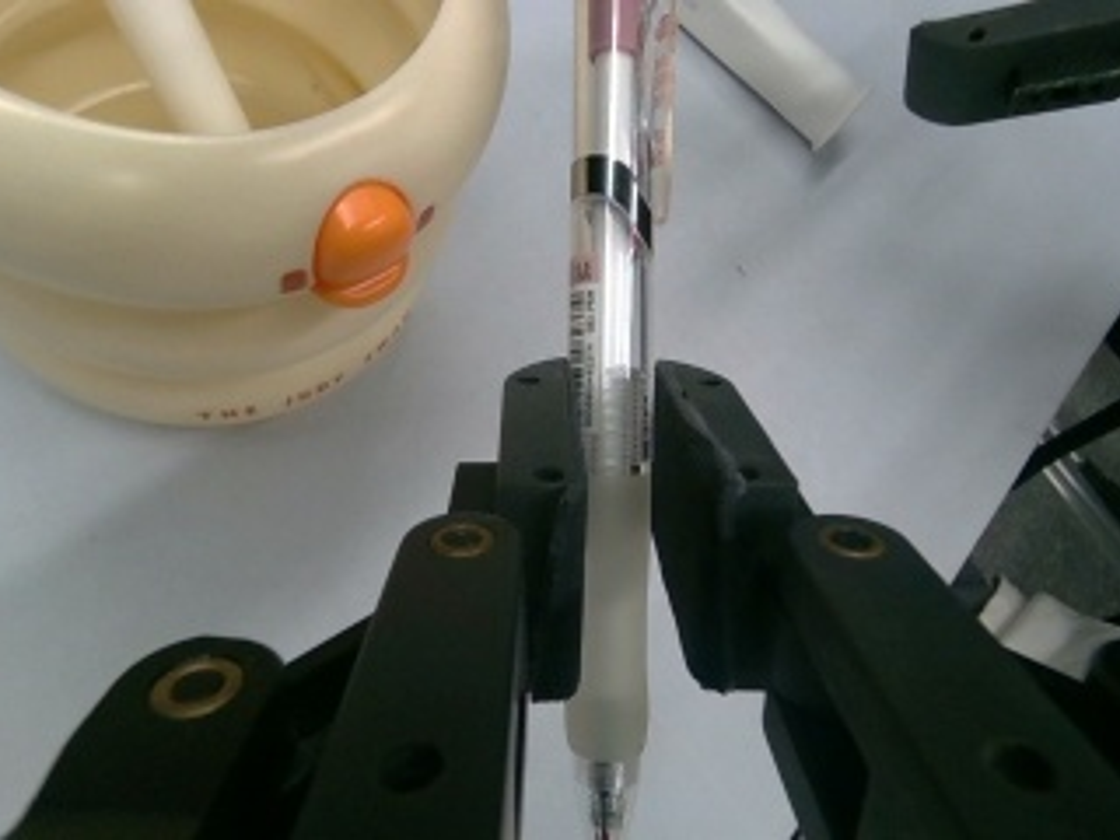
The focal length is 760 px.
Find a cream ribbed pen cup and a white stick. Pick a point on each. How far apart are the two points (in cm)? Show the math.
Cream ribbed pen cup: pixel (187, 264), depth ≈ 9.8 cm
White stick: pixel (148, 36), depth ≈ 11.9 cm
Difference in the image plane ≈ 4.4 cm
Depth difference = 11.9 − 9.8 = 2.1 cm
Straight-line distance = √(difference in the image plane² + depth difference²) = √(4.4² + 2.1²) = 4.9 cm
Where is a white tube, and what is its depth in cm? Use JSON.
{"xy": [792, 61], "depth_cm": 25.0}
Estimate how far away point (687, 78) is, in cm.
25.9
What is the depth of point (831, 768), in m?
0.067
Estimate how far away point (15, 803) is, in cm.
14.4
